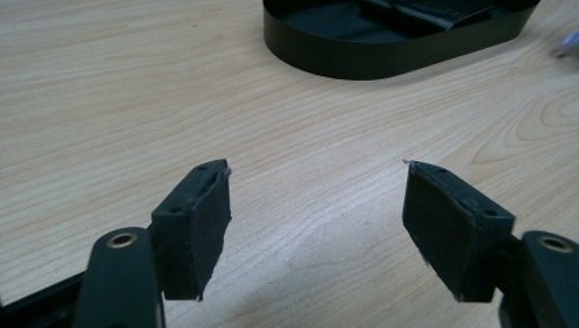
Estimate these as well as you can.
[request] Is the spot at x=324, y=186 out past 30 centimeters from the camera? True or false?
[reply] False
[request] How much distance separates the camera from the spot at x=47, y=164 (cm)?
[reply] 16.5
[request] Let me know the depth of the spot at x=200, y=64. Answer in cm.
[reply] 24.0
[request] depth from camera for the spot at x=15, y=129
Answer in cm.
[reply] 18.3
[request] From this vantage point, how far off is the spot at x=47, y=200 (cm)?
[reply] 14.9
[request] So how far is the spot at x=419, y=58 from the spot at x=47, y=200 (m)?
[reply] 0.266
